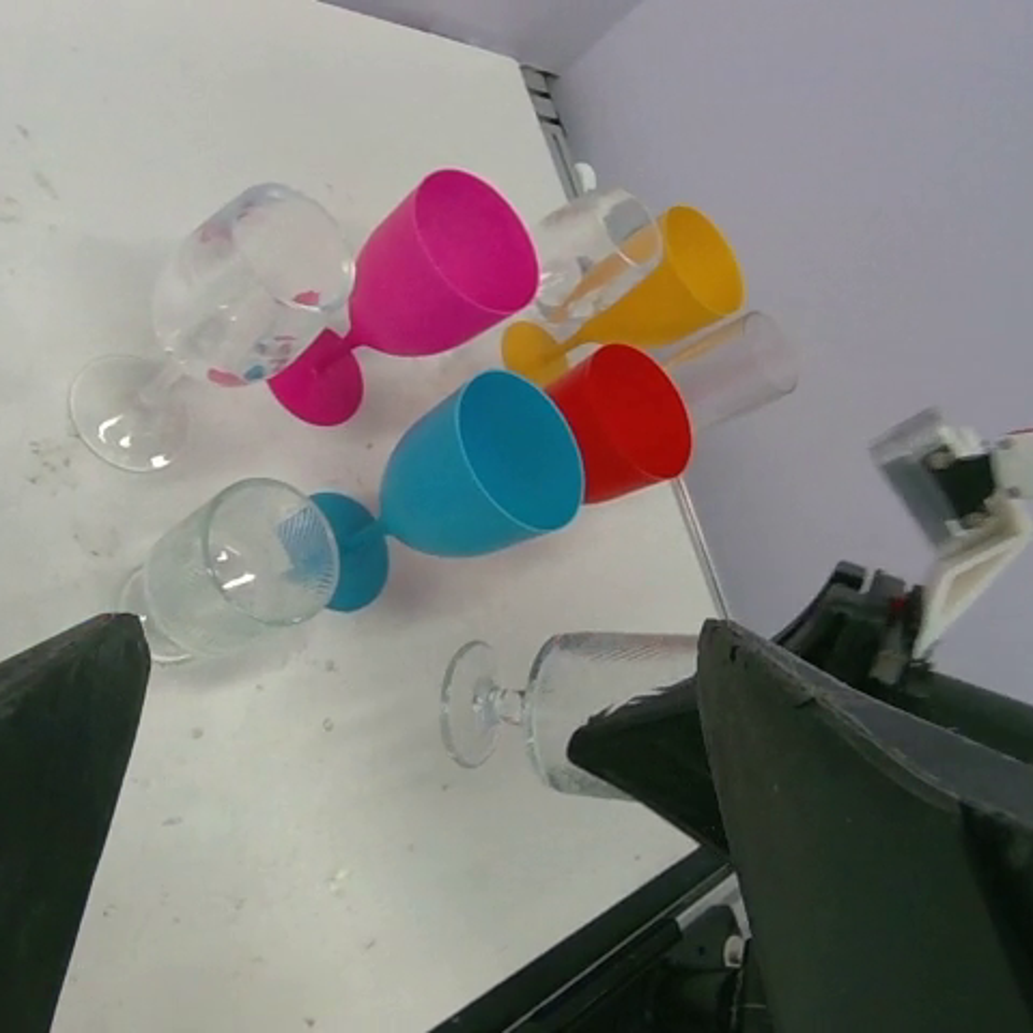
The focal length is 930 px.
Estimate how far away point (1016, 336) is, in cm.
68.2
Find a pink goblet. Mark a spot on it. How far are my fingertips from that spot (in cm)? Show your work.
Where the fingertips would meet: at (419, 634), depth ≈ 14.9 cm
Pink goblet: at (427, 257), depth ≈ 45.1 cm
Forward = object depth - fingertip depth = 45.1 - 14.9 = 30.2 cm
Right of the fingertips ≈ -0.7 cm
Down from the fingertips ≈ -14.8 cm
Straight-line distance = sqrt(forward^2 + right^2 + down^2) = sqrt(30.2^2 + (-0.7)^2 + (-14.8)^2) = 33.6 cm
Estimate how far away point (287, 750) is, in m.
0.509
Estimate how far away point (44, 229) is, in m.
0.511
